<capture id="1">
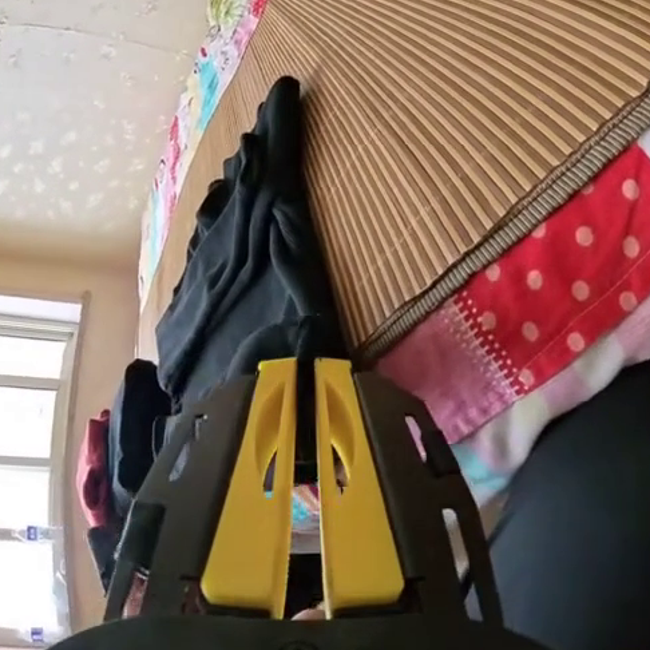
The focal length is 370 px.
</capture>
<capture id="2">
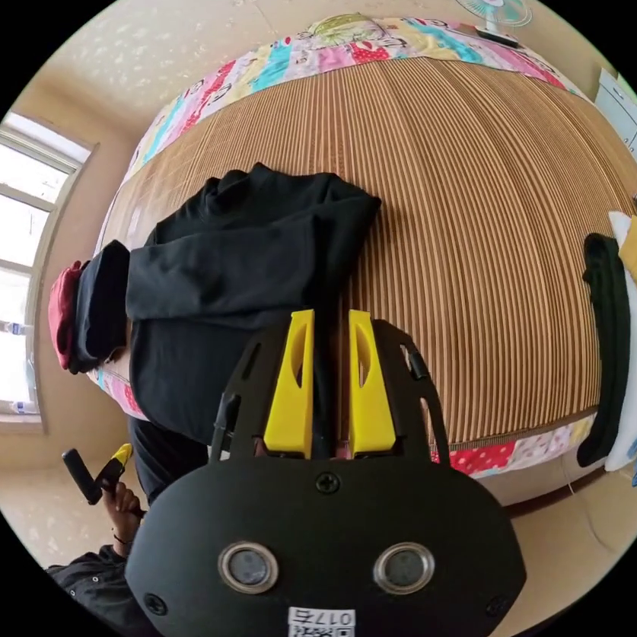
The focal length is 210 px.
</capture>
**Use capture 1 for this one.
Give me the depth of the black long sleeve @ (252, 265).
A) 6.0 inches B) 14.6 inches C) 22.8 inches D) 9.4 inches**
B) 14.6 inches

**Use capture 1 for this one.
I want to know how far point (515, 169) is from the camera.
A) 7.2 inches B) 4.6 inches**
A) 7.2 inches

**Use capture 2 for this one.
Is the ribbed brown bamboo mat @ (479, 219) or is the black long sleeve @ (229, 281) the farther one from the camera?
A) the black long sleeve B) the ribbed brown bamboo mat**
A) the black long sleeve

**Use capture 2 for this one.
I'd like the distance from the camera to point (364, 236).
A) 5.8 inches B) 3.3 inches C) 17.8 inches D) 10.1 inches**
D) 10.1 inches

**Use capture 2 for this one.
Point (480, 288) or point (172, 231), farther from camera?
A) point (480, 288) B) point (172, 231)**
B) point (172, 231)

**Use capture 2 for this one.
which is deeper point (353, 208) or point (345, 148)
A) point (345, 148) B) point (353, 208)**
A) point (345, 148)

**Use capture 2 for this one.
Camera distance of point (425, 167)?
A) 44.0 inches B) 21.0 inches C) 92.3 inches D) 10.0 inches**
D) 10.0 inches

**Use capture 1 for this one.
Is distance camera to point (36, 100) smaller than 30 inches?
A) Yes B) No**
B) No

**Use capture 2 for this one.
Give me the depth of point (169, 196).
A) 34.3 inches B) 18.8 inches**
B) 18.8 inches

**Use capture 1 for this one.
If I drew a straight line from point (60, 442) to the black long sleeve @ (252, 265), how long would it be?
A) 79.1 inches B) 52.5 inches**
A) 79.1 inches

